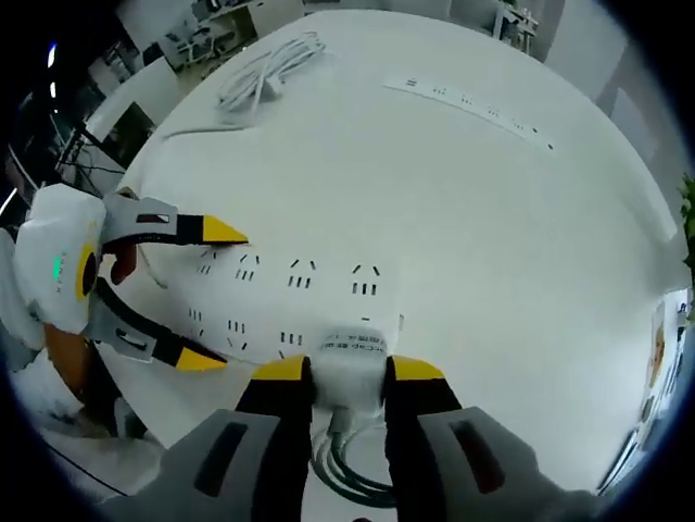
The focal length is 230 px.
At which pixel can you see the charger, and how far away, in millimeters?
(350,353), 104 millimeters

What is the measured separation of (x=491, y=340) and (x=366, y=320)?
0.11 metres

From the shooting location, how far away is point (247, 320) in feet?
0.50

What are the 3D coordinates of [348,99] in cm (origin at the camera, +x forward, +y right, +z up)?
(24.1, 0.2, 20.5)

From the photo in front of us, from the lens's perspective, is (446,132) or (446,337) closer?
(446,337)

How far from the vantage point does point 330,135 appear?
223mm

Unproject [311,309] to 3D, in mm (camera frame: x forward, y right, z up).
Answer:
(153, -24, -33)

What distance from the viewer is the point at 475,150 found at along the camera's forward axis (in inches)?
8.01

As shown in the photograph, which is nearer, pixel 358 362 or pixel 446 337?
pixel 358 362

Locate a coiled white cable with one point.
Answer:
[266, 65]

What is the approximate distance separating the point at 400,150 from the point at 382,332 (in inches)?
6.81

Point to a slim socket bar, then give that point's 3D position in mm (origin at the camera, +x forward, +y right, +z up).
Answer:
(467, 103), at (227, 164, 213)

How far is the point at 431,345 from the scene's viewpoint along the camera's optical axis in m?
0.16

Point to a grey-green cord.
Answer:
(348,473)

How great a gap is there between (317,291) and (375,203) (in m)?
0.09

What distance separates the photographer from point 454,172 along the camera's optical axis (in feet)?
0.65

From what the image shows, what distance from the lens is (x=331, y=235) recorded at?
0.624 feet

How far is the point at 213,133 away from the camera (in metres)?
0.26

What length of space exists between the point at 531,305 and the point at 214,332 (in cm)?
27.3

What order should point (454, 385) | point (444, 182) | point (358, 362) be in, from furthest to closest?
1. point (444, 182)
2. point (454, 385)
3. point (358, 362)

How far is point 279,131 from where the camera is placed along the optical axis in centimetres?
23.5
